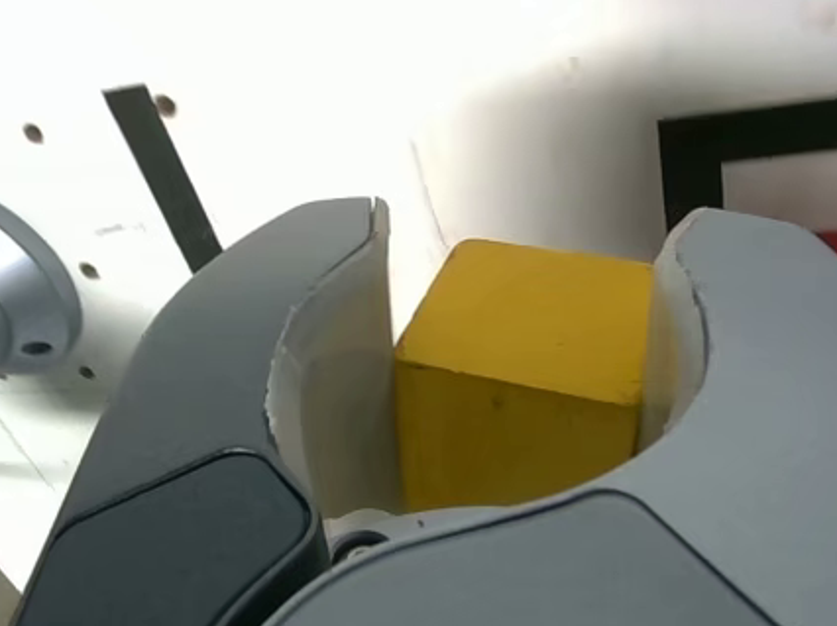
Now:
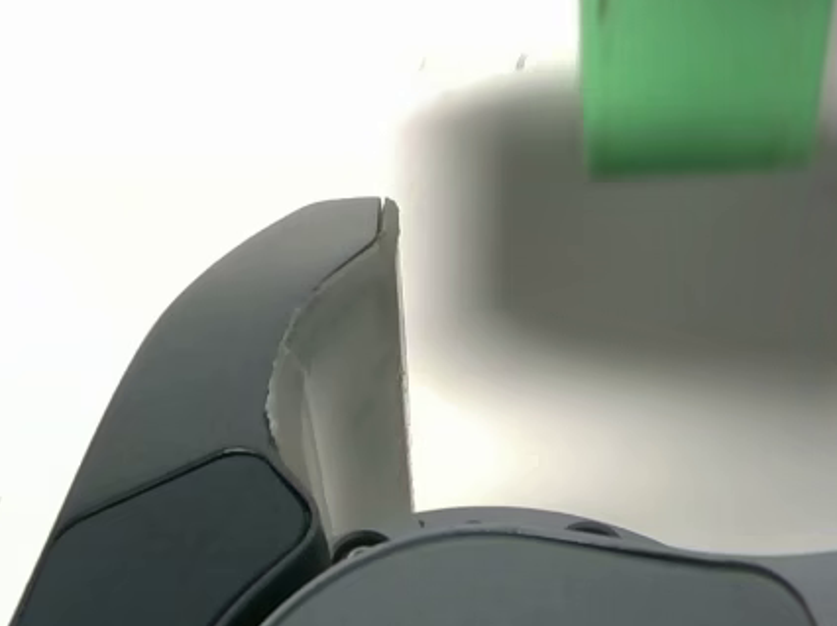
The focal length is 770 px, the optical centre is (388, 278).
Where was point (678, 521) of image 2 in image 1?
out of view
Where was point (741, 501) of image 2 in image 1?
out of view
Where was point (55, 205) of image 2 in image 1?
out of view
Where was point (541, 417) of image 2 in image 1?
out of view
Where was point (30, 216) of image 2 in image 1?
out of view
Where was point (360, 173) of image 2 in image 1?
out of view
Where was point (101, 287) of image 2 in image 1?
out of view
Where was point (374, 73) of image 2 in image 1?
out of view
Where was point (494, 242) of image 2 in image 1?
out of view
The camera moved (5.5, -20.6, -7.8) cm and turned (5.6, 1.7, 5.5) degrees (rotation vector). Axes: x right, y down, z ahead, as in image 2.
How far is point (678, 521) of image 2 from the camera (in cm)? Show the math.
Match in image 1: out of view, so can't triangulate
Depth by eye ≈ 24.4 cm
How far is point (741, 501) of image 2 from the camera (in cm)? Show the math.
Match in image 1: out of view, so can't triangulate
Depth by eye ≈ 23.5 cm
